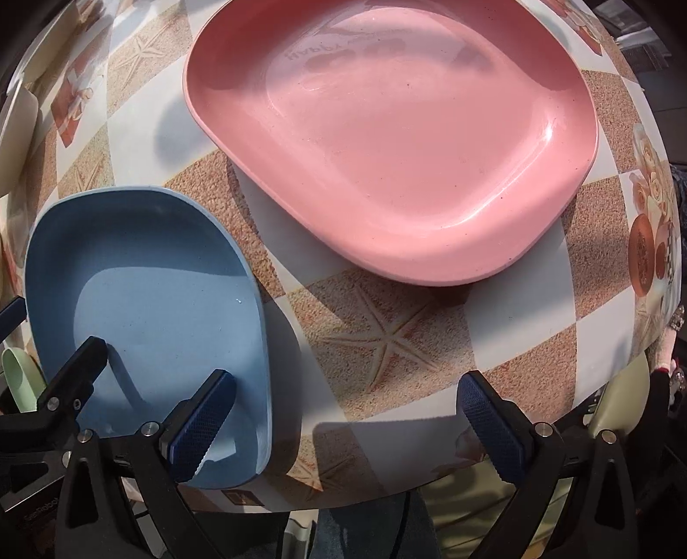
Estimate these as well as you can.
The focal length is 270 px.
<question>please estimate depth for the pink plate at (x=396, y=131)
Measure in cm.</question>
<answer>9 cm</answer>
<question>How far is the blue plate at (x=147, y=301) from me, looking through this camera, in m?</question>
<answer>0.10 m</answer>
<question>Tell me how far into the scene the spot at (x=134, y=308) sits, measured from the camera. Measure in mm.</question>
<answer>103 mm</answer>
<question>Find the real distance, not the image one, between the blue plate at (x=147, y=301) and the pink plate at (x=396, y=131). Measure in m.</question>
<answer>0.13 m</answer>
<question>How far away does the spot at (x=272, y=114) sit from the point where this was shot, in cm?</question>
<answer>9 cm</answer>
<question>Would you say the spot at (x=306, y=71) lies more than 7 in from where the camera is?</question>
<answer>No</answer>
